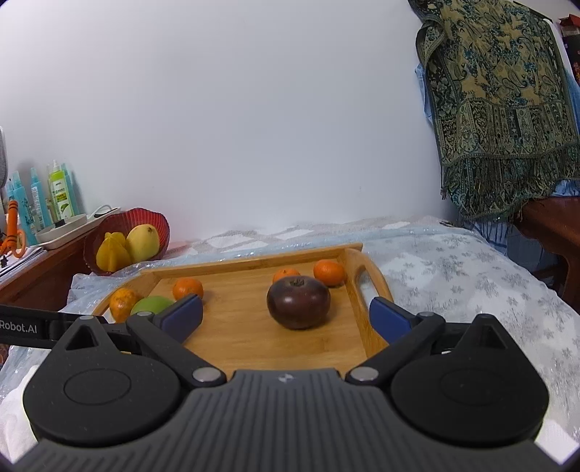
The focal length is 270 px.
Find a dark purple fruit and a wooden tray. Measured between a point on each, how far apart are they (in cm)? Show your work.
Dark purple fruit: at (299, 300), depth ≈ 25.3 cm
Wooden tray: at (238, 335), depth ≈ 27.3 cm
Gap across the image ≈ 7.8 cm
Depth gap = 27.3 − 25.3 = 2.0 cm
Distance = √(gap across the image² + depth gap²) = √(7.8² + 2.0²) = 8.1 cm
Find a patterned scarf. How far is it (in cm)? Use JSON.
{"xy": [504, 123], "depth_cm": 47.7}
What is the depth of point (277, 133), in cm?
64.9
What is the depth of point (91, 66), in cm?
58.5
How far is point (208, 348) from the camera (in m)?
0.26
